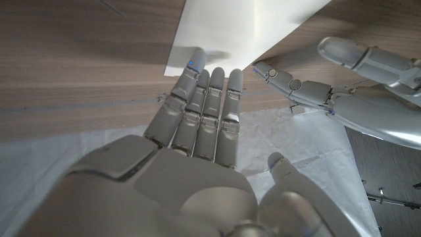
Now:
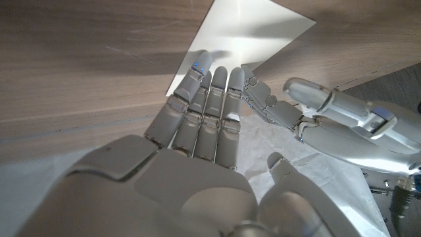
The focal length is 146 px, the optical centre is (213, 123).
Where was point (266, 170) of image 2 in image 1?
[264, 170]
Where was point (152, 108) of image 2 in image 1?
[138, 90]
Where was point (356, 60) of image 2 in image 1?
hidden
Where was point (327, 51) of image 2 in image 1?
[350, 36]
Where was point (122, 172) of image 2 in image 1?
on the gripper
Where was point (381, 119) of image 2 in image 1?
out of view
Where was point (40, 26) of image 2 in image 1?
out of view
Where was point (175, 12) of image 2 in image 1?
out of view
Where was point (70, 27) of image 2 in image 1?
out of view
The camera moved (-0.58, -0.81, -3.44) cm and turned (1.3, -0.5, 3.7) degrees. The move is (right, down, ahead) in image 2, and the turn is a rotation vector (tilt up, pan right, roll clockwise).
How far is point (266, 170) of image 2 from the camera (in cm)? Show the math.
In image 1: (264, 170)
Lens distortion: small
Without the rotation = (264, 170) rotated by (-1.3, 0.5, -3.7) degrees = (269, 170)
Parallax in x = 269 − 266 = 3 px, too small to triangulate
Depth ≈ 59.7 cm
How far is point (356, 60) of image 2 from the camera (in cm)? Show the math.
In image 1: hidden, so can't triangulate
Depth ≈ 28.6 cm
